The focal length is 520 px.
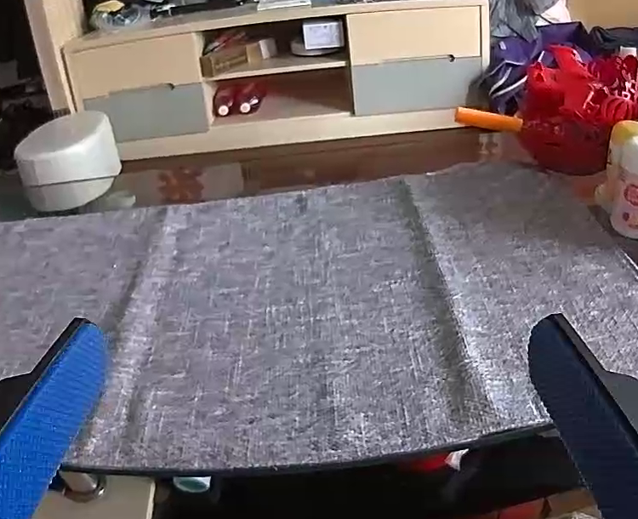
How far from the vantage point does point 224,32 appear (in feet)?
5.609

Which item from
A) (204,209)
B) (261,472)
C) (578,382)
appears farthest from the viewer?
(204,209)

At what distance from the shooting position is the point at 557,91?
62.2cm

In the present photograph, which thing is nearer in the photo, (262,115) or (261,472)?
(261,472)

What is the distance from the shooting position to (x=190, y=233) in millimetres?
616

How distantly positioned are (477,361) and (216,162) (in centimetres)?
152.5

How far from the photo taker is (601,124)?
0.555 meters

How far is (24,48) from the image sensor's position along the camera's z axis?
1826mm

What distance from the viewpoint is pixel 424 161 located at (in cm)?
164.0

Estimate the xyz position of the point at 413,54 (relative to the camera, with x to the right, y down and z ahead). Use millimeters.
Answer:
(323, -682, 1642)

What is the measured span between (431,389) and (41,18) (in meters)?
1.737

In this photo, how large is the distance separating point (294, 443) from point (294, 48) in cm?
165.3

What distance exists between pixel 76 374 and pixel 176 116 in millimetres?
1796

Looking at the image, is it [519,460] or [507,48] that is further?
[507,48]

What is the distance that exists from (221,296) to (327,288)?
0.343 ft

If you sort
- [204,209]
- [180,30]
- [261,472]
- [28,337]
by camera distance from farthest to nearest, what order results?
[180,30] > [204,209] > [28,337] > [261,472]

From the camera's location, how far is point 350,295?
49.9 cm

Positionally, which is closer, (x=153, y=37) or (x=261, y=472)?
(x=261, y=472)

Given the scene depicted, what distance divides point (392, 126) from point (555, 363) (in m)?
1.773

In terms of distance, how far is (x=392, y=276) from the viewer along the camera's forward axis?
517 millimetres

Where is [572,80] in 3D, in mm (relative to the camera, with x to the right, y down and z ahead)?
(355, -237, 634)

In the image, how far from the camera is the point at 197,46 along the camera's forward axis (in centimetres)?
164.1

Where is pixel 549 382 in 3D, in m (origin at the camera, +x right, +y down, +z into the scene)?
(0.048, 0.027, 0.101)
